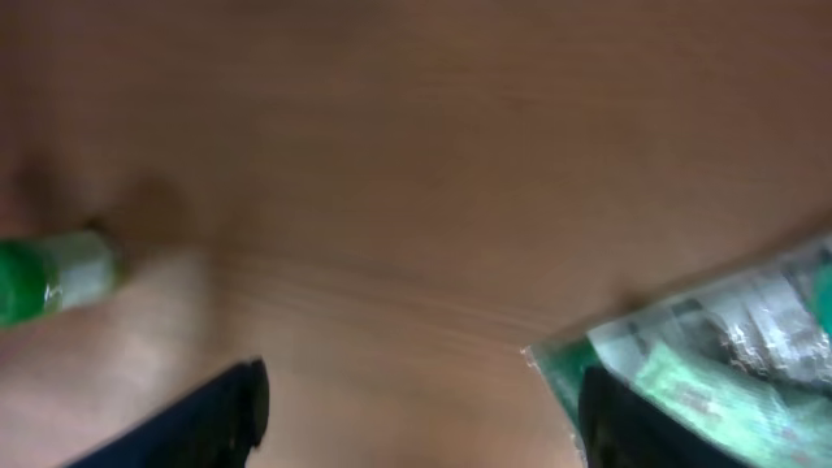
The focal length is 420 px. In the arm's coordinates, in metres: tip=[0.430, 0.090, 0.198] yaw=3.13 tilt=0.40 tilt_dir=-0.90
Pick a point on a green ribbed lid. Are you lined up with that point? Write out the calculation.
Green ribbed lid: at (24, 281)
Where the gripper would land: (489, 248)
Gap right in the image ~ -0.335 m
Gap up in the image ~ -0.029 m
Image right, in the arm's axes = (cos(yaw), sin(yaw)) = (cos(3.13), sin(3.13)) = (-1.000, 0.012)
Image up, in the arm's axes = (-sin(yaw), cos(yaw)) = (-0.012, -1.000)
Move = gap right * image right + gap up * image up = -0.335 * (-1.000, 0.012) + (-0.029) * (-0.012, -1.000) = (0.335, 0.025) m
Goal = tip + move = (0.430, 0.090) + (0.335, 0.025) = (0.765, 0.115) m
Distance to move = sqrt(0.335**2 + 0.025**2) = 0.336 m
Lined up (within 0.02 m)? 0.336 >= 0.02, so no
